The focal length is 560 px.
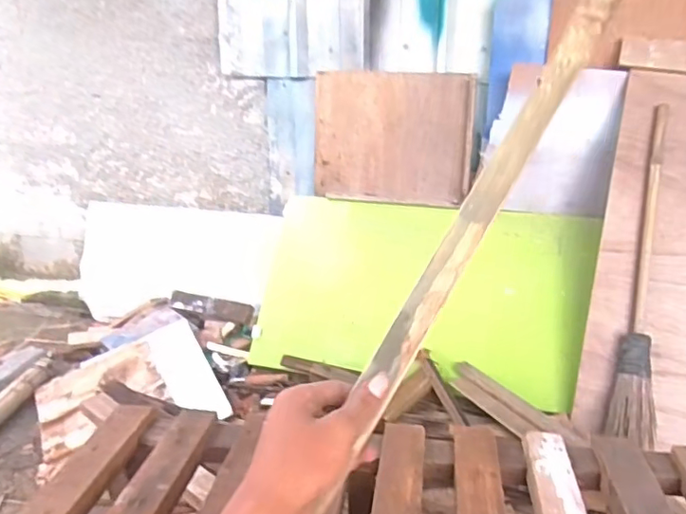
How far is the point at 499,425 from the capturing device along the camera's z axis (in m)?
1.34

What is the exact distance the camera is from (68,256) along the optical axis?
2401 mm

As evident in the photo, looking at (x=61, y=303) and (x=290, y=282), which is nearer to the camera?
(x=290, y=282)

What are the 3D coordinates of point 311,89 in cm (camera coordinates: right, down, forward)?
(-10.2, -55.1, 185.6)

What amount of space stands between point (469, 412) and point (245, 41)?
1.37 metres

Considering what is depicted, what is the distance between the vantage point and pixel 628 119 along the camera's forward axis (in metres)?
1.43

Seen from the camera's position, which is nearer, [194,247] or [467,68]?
[467,68]

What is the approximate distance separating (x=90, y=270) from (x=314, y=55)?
1254 mm

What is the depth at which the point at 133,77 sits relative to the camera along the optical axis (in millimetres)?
2078

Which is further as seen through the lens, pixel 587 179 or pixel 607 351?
pixel 587 179

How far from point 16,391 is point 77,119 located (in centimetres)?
104.1

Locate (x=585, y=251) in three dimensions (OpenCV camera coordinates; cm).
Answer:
(67.1, -1.4, 151.0)

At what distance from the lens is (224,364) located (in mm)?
1804

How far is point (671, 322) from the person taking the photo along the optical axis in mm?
1338

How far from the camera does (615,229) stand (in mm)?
1406

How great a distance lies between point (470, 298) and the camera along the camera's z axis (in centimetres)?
167.8

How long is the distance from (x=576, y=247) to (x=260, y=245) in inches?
42.91

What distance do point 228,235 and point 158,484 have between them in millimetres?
1466

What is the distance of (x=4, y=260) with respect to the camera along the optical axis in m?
2.48

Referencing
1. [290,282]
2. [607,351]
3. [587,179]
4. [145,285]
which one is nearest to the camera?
[607,351]

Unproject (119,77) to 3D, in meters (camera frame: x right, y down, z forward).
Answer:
(-0.807, -0.650, 2.084)

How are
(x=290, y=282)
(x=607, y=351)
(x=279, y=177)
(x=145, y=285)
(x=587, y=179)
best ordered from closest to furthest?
(x=607, y=351) → (x=587, y=179) → (x=290, y=282) → (x=279, y=177) → (x=145, y=285)

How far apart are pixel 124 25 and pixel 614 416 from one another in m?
1.99
